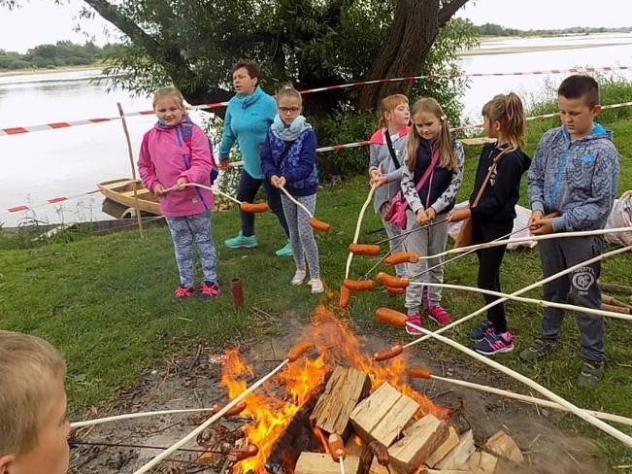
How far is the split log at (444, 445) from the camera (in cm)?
249.8
